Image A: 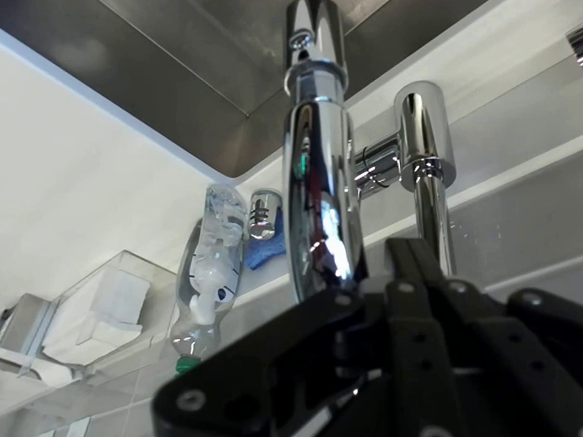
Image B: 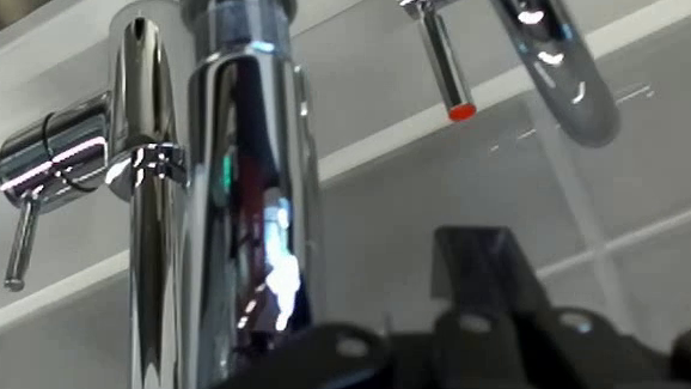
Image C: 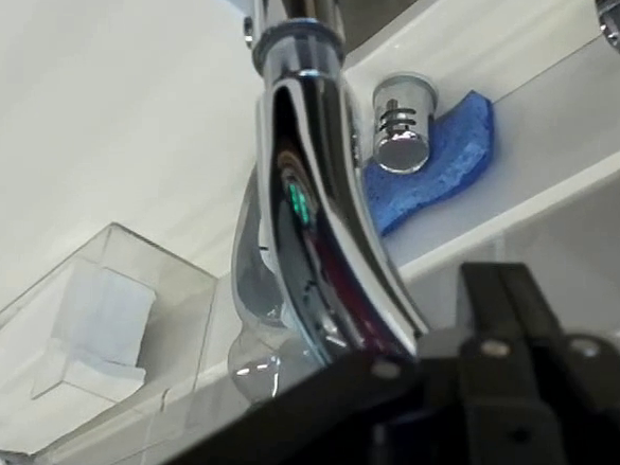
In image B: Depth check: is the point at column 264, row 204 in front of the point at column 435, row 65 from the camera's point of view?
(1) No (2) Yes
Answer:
2
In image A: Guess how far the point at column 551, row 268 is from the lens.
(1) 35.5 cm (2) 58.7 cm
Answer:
1
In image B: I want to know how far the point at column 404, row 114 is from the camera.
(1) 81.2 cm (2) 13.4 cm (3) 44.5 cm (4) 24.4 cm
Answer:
3
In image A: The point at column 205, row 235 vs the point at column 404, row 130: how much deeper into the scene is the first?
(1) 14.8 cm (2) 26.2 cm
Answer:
1
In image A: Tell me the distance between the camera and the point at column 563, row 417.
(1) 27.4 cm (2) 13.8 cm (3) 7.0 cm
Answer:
3
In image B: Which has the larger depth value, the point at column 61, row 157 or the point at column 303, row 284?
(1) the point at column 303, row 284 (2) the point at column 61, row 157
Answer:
2
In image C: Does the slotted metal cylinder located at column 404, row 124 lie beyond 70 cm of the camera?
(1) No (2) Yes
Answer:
1
